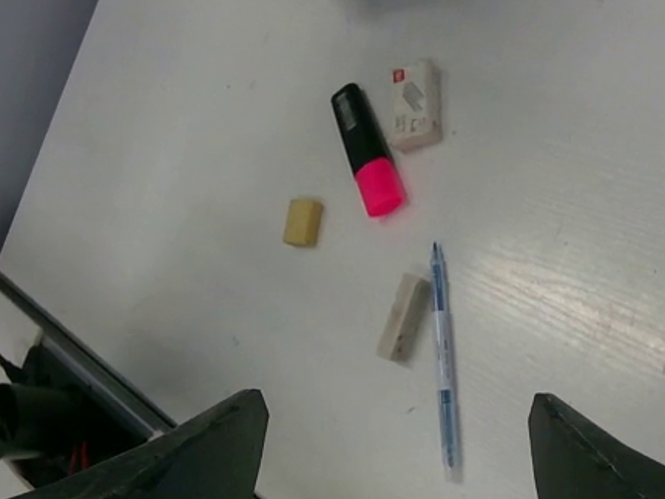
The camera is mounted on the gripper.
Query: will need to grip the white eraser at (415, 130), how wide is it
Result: 3.1 cm
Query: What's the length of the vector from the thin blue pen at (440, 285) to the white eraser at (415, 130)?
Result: 10.2 cm
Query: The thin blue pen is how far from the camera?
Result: 37.3 cm
